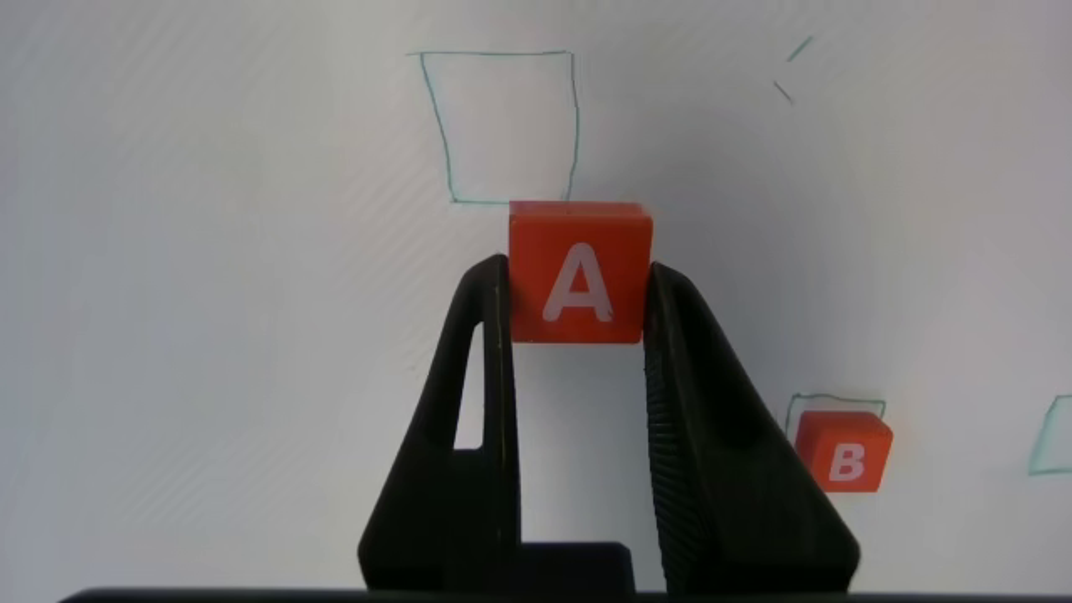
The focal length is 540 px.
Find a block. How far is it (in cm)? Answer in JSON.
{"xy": [578, 240], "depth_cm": 11.6}
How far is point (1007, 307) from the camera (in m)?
0.206
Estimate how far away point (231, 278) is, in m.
0.198
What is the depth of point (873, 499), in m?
0.238
